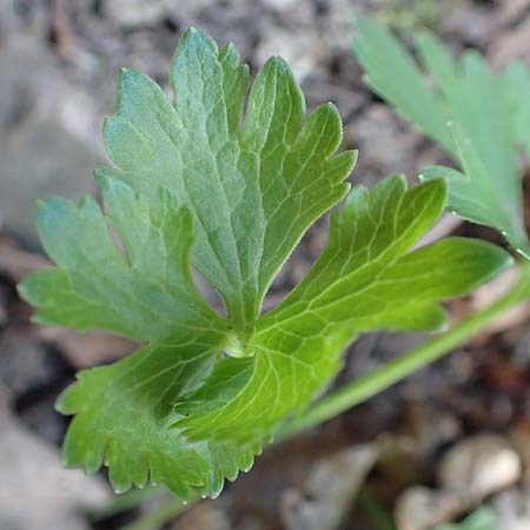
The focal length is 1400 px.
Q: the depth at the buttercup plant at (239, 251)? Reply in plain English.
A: I'd estimate 14.3 cm.
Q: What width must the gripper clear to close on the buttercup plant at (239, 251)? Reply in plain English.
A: I'd put it at 4.3 cm.
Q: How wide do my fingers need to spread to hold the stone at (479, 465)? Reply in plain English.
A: I'd estimate 1.2 cm.
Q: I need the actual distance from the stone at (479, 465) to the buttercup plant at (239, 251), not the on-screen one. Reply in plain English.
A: They're about 6.9 cm apart.
